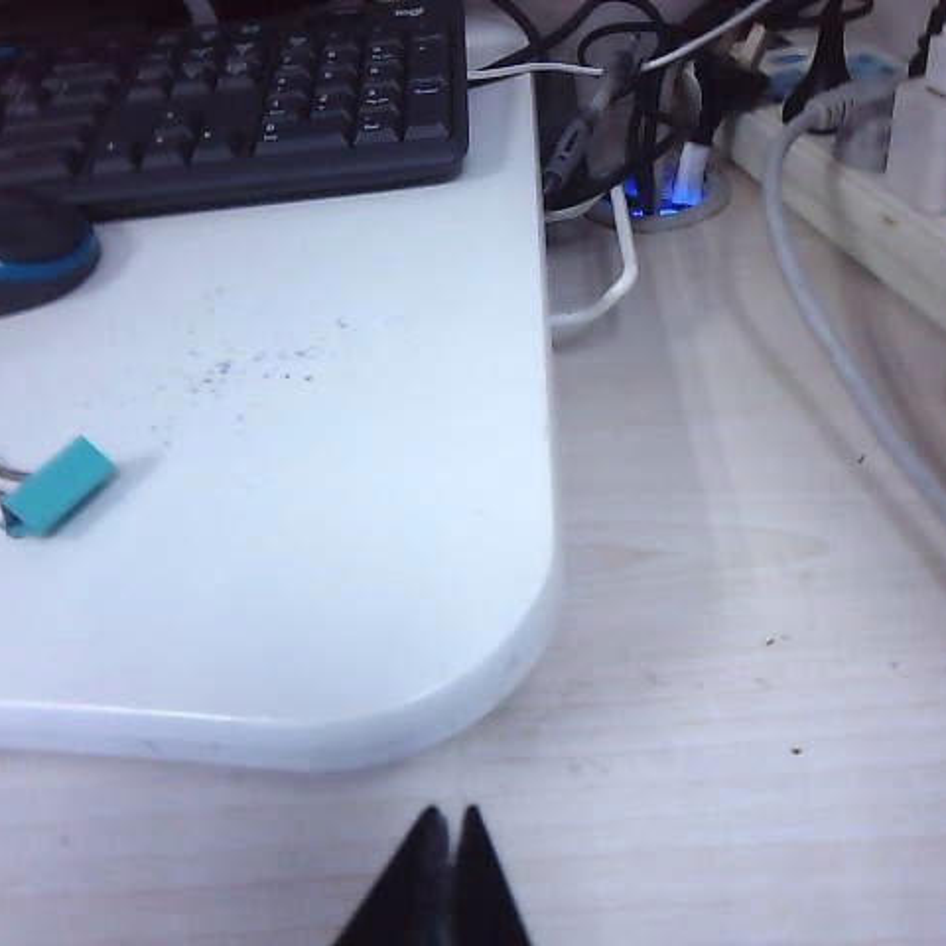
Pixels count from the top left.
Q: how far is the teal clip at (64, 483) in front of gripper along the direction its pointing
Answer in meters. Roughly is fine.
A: 0.12 meters.
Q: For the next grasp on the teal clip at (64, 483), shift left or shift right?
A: Left.
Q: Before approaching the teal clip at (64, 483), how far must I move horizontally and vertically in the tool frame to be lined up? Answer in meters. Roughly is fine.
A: Left 0.11 meters and down 0.04 meters.
